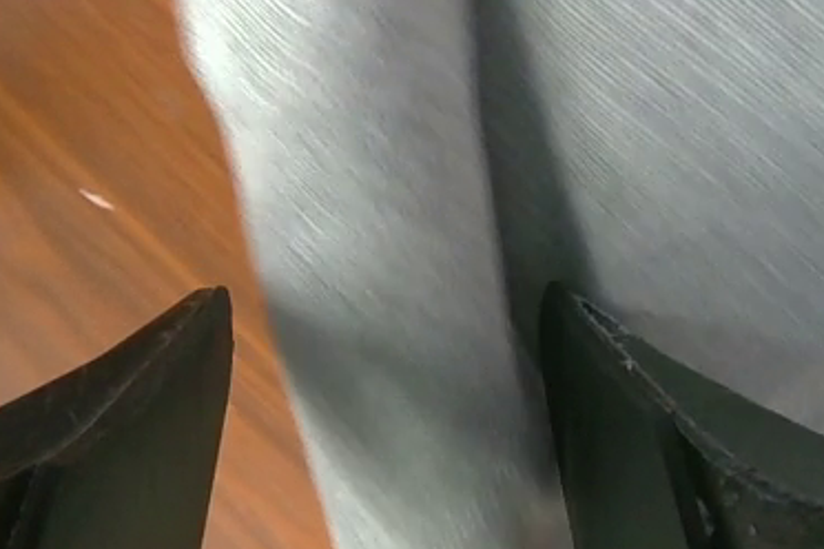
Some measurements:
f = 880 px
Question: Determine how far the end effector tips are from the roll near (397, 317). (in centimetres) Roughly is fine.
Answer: 2 cm, roughly.

